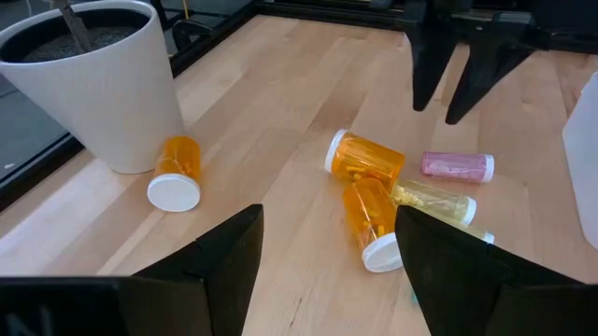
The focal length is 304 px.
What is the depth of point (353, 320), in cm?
21.9
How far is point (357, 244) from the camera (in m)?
0.258
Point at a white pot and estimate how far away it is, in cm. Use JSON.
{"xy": [94, 84], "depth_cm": 24.0}
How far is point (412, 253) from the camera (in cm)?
9.0
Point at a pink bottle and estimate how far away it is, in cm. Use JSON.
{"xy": [459, 167], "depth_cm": 29.3}
